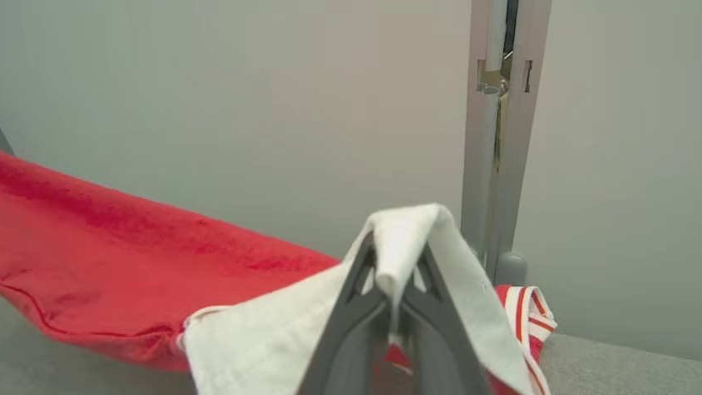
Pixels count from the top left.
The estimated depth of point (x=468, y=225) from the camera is 567 millimeters.
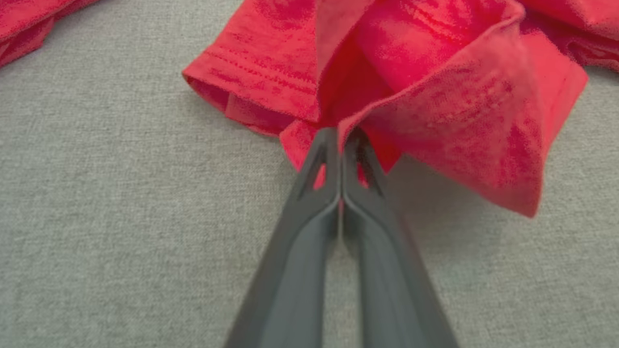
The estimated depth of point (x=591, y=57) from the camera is 209 millimeters.
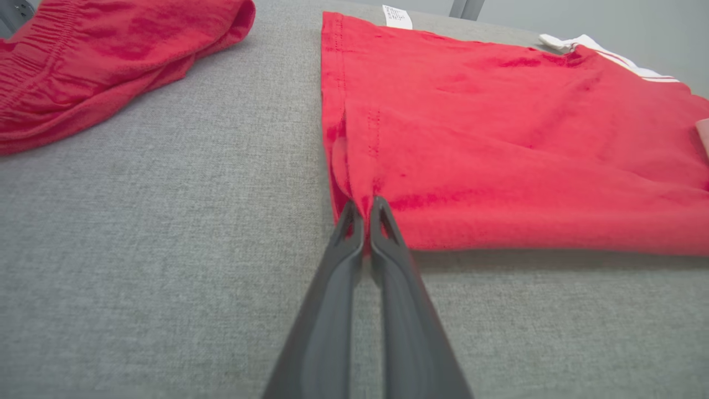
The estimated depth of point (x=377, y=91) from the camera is 201 millimeters.
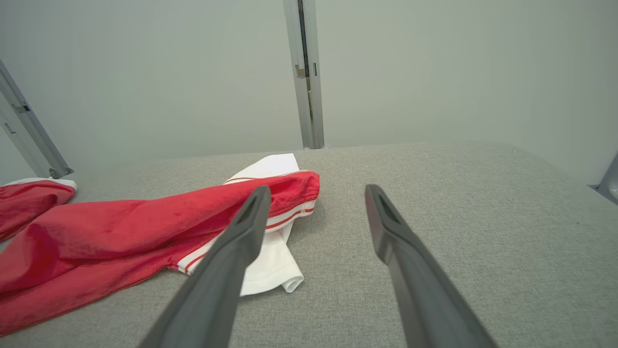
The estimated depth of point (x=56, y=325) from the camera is 220 millimeters.
